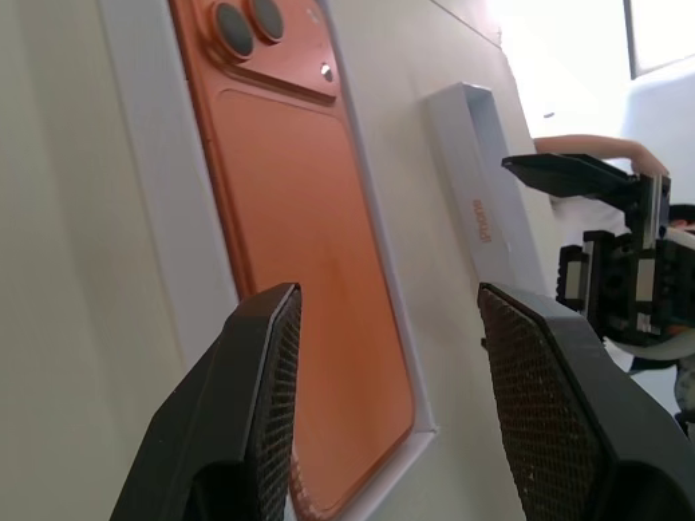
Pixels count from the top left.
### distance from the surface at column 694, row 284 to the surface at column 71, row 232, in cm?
About 25.2 centimeters.

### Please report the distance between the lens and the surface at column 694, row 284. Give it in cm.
About 23.9 centimeters.

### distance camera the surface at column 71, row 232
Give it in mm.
About 123 millimeters.

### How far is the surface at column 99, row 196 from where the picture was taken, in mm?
About 131 millimeters.

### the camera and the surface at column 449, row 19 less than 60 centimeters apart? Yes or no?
Yes.

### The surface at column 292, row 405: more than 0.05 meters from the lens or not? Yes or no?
Yes.

